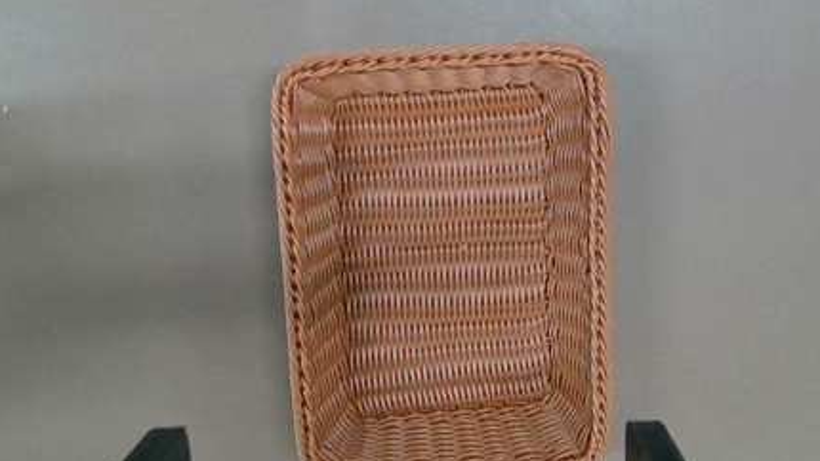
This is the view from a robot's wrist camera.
Question for the scene: gripper goes 90 cm ahead in its facing direction — is the basket seen at (445, 261) still beyond it? Yes or no? Answer: no
Does the extended centerline of the gripper come within 4.9 cm of the basket seen at (445, 261)? Yes or no? Answer: no
